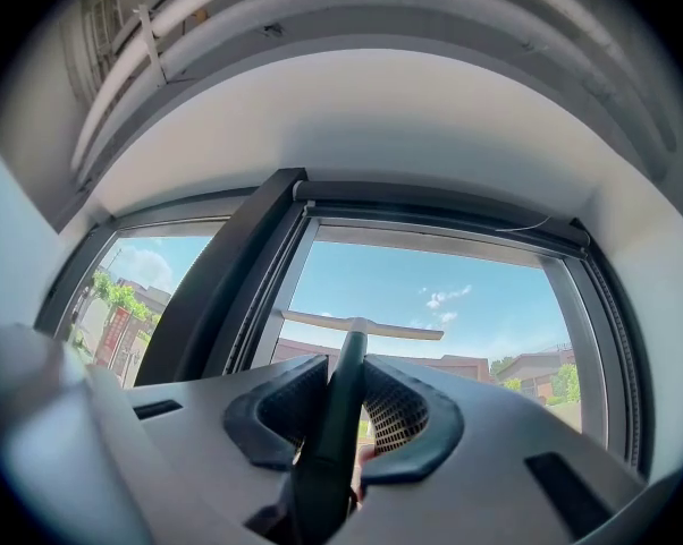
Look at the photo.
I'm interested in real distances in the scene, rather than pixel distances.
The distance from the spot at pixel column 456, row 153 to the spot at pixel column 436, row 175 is 0.07 metres.
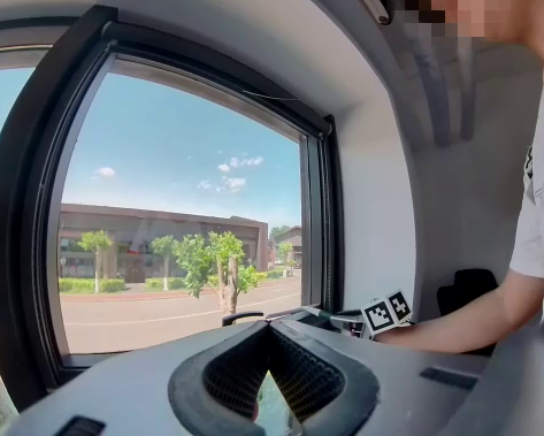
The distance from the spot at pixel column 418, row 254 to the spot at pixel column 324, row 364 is 0.60 metres.
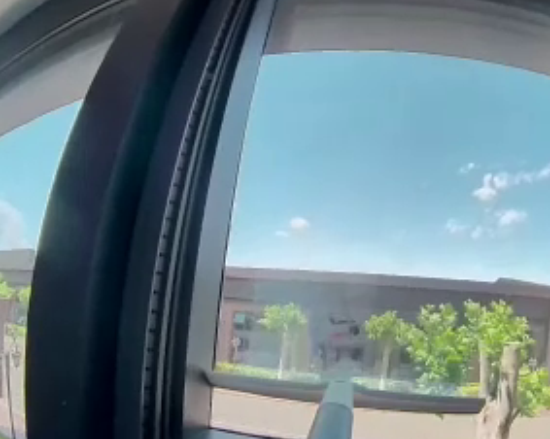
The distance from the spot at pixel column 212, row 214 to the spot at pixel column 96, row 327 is 0.14 metres.
